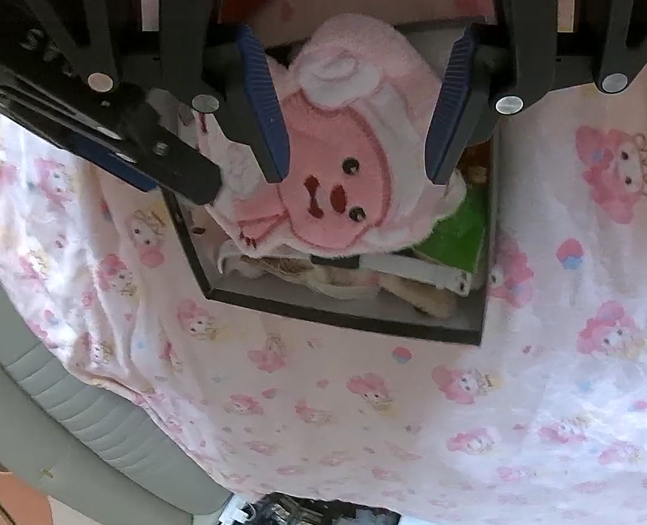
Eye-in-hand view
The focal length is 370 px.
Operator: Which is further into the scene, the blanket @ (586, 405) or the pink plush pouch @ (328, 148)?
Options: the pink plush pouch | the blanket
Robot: the blanket
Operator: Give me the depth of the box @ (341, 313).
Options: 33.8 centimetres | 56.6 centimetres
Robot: 33.8 centimetres
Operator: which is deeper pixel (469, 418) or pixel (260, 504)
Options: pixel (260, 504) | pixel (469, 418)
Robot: pixel (260, 504)
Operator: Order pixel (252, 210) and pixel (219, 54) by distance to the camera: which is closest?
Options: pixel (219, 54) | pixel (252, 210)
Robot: pixel (219, 54)
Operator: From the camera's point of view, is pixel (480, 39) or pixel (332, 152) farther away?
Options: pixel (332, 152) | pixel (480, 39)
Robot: pixel (332, 152)
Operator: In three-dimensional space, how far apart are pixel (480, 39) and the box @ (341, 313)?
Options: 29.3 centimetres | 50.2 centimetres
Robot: 29.3 centimetres
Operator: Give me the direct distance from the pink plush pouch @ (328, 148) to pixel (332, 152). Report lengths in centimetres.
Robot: 0.4 centimetres
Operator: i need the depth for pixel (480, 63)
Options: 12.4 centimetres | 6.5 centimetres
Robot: 6.5 centimetres
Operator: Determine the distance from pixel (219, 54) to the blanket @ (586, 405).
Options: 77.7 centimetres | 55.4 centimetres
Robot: 55.4 centimetres
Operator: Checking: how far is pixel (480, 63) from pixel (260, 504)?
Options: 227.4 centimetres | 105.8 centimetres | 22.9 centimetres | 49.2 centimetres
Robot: 227.4 centimetres
